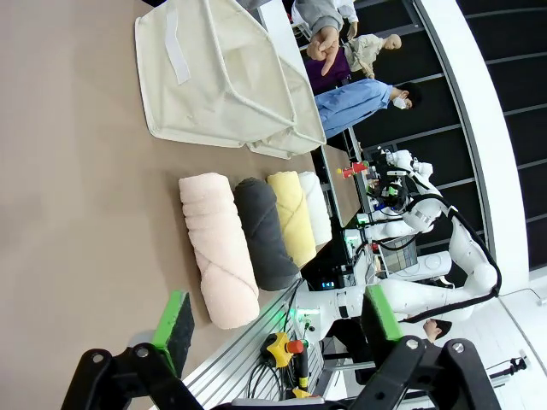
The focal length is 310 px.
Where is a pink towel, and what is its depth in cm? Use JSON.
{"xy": [217, 237], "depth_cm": 40.1}
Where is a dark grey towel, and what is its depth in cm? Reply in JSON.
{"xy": [274, 268], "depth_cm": 54.0}
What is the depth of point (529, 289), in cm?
326.1
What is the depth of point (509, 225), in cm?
337.8
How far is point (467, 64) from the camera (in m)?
3.241
